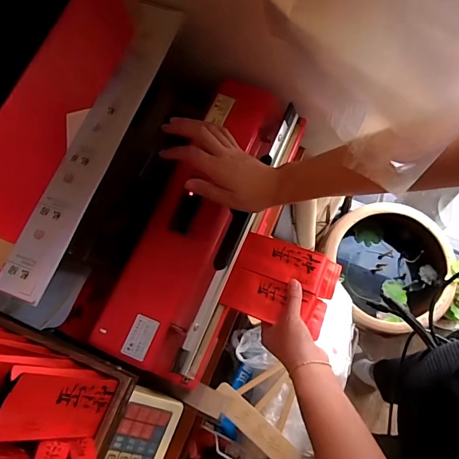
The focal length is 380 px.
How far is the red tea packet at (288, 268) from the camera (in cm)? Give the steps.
Edge pixels: (242, 245), (337, 282)
Real size ≈ 13.6 cm
Size in the image = √((337 - 242)² + (282 - 245)²) = 102 px
Depth = focal length · real size / size in the image = 380 · 13.6 / 102 = 50.7 cm
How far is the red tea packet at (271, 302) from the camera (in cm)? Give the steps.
Edge pixels: (225, 286), (323, 321)
Real size ≈ 13.6 cm
Size in the image = √((323 - 225)² + (321 - 286)²) = 104 px
Depth = focal length · real size / size in the image = 380 · 13.6 / 104 = 49.7 cm
